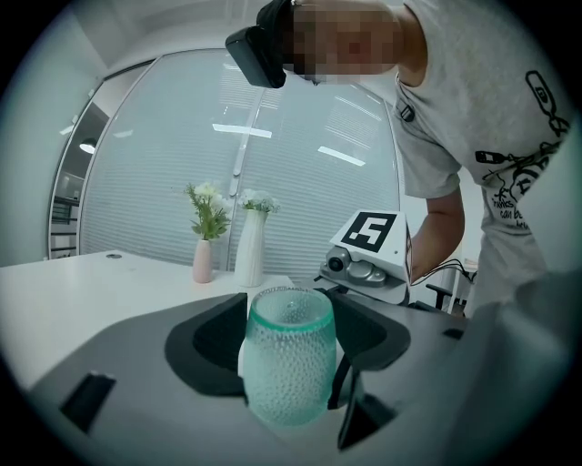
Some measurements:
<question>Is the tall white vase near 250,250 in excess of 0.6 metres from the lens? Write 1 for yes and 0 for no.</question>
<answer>0</answer>
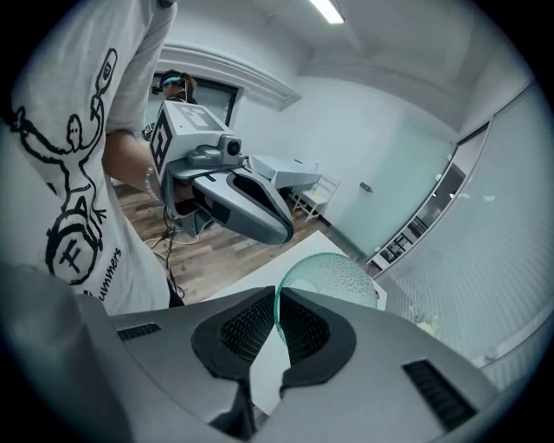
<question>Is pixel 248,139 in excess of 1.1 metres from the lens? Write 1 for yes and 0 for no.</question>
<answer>1</answer>
